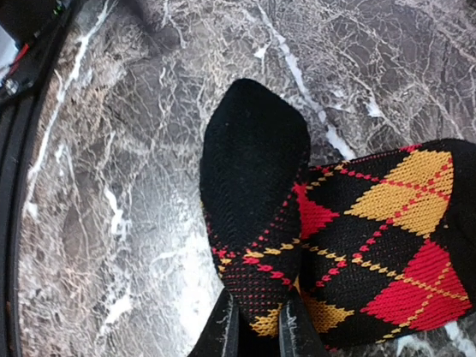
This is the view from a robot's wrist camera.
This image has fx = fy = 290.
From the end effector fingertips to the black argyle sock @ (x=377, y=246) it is 46 mm.
